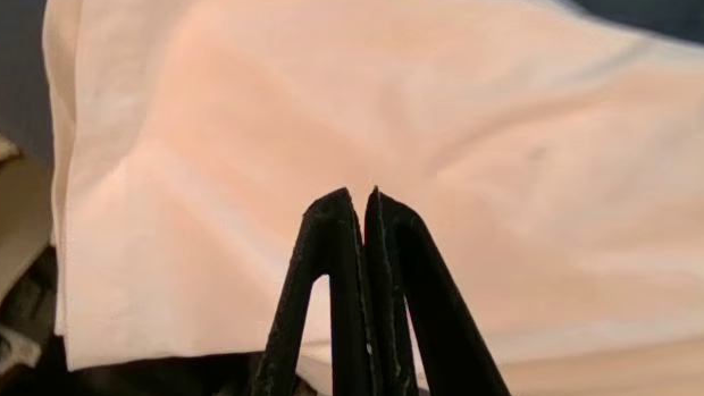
Question: the depth at point column 584, row 306?
Answer: 12.3 in

Question: What is the Euclidean distance between point column 462, row 211 and point column 137, row 274?
Answer: 5.8 in

Question: How far is point column 462, row 211 from me, looking through this camera?
Answer: 12.5 in

Question: Compute the depth of point column 647, row 352 in camera coordinates.
Answer: 12.6 in

